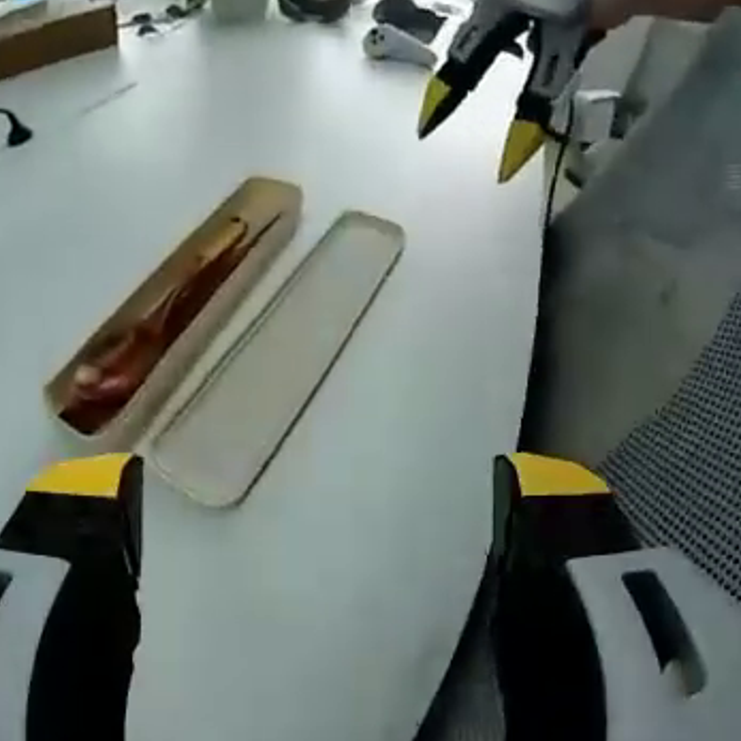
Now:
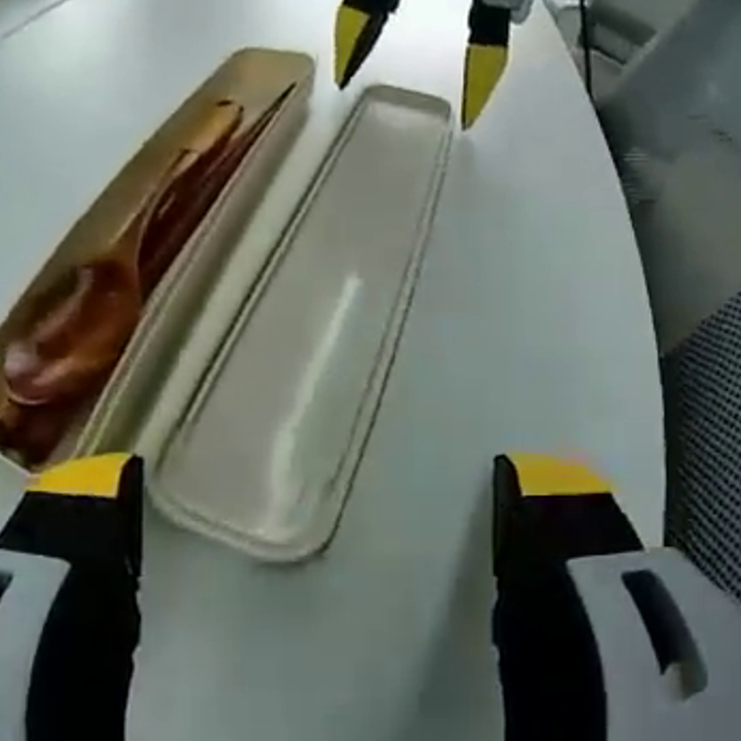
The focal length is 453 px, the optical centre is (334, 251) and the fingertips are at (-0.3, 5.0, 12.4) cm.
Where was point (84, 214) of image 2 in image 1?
[132, 293]
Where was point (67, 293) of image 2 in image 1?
[120, 340]
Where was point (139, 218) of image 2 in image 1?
[165, 303]
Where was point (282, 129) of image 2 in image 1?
[274, 242]
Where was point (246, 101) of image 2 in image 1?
[250, 220]
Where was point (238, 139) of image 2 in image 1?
[239, 250]
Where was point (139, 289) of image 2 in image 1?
[161, 345]
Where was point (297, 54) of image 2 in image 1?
[292, 185]
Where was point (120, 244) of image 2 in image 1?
[151, 318]
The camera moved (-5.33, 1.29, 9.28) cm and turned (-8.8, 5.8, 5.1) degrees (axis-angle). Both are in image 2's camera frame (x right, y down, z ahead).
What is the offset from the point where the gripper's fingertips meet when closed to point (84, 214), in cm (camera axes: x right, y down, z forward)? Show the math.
Match in image 1: (132, 293)
Lens distortion: too large to triangulate
Depth by eye: about 15.2 cm
Right of the camera: about -9.4 cm
Down from the camera: about -1.4 cm
From the fingertips = (right, down, depth) - fingertips = (-9.4, -1.4, 15.2) - (-0.3, 5.0, 12.4) = (-9.1, -6.4, 2.8) cm
Between the fingers? no
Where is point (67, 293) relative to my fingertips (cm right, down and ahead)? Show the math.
Match in image 1: (120, 340)
Lens distortion: too large to triangulate
Depth by eye: about 13.1 cm
Right of the camera: about -8.9 cm
Down from the camera: about 1.4 cm
From the fingertips = (right, down, depth) - fingertips = (-8.9, 1.4, 13.1) - (-0.3, 5.0, 12.4) = (-8.6, -3.6, 0.7) cm
Between the fingers? no
